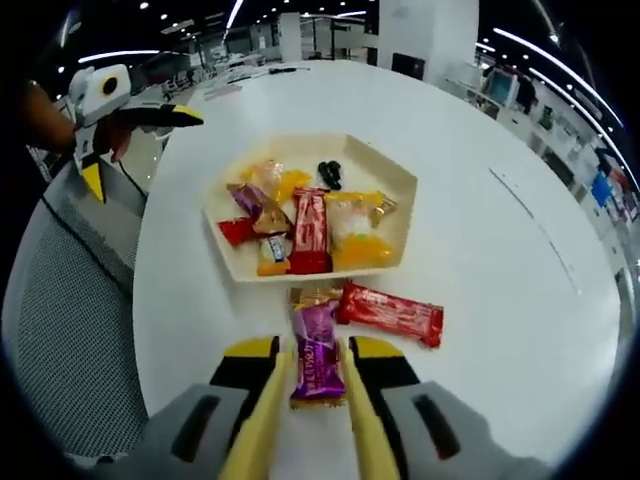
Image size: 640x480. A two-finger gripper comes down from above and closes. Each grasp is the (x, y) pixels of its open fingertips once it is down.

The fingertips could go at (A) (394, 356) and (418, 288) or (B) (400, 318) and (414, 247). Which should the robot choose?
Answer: A

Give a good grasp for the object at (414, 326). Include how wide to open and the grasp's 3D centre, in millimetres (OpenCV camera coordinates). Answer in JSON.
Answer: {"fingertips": [[398, 350], [408, 292]], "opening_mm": 49, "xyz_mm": [68, 58, 144]}

